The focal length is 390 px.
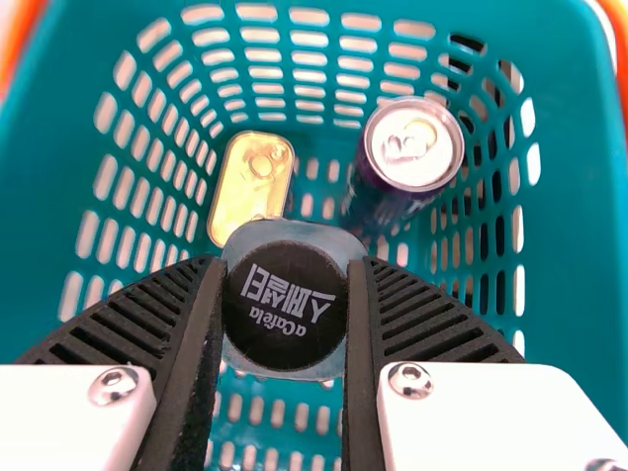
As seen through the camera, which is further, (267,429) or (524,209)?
(267,429)

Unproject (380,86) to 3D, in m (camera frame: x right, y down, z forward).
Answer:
(0.052, -0.116, 0.298)

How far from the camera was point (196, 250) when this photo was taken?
33.4cm

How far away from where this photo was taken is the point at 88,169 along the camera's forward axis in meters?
0.205

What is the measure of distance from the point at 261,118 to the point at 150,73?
119 millimetres

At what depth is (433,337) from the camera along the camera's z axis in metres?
0.086

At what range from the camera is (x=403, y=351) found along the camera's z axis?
8.2cm

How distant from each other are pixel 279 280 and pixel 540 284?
13.9 centimetres

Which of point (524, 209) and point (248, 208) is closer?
point (524, 209)

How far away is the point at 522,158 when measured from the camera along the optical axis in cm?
21.2

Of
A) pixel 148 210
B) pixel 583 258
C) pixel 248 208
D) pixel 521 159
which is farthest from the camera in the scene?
pixel 248 208

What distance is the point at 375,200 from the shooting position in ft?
0.755

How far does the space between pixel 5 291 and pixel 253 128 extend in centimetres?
24.5

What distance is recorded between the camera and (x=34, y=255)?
17.5 centimetres

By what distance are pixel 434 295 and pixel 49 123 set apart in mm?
183

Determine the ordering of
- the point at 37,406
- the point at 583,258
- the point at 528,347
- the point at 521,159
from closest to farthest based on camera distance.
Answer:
the point at 37,406 → the point at 583,258 → the point at 528,347 → the point at 521,159

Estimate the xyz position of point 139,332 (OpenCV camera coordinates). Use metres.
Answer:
(-0.039, 0.022, 0.085)

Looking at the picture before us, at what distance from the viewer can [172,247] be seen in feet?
0.982

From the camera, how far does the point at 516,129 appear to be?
220 mm

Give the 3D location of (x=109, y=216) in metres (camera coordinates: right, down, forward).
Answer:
(-0.120, -0.011, 0.225)

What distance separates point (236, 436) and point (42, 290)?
0.209m

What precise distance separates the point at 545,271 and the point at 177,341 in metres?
0.170

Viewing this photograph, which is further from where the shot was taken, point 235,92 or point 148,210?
point 235,92
